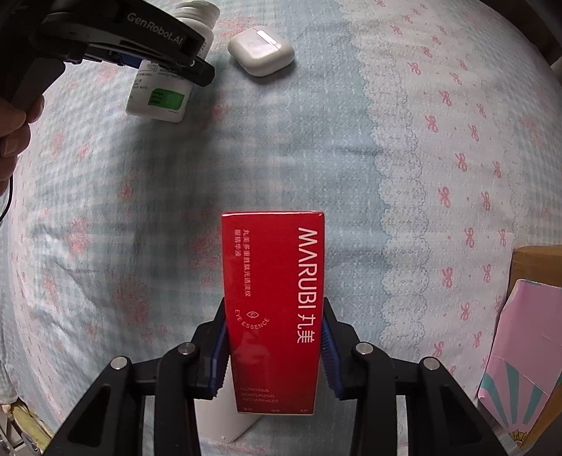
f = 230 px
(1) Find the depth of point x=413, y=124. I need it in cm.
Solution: 14.7
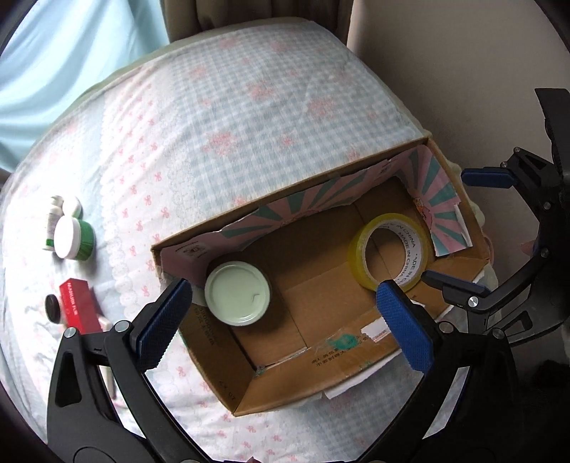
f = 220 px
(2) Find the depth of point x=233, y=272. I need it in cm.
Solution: 21.8
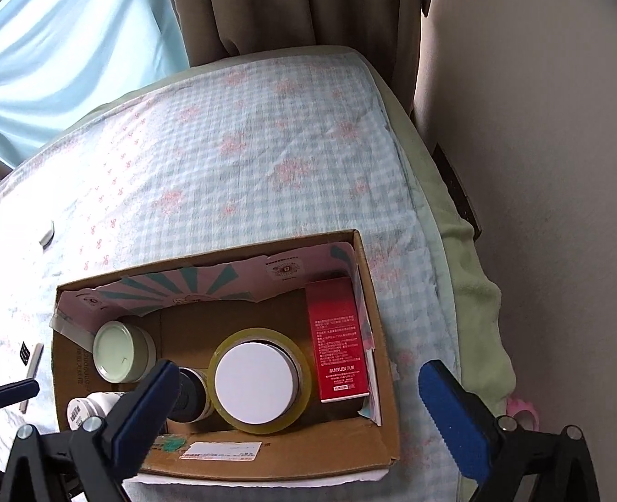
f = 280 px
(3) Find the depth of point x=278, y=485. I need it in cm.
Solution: 13.6
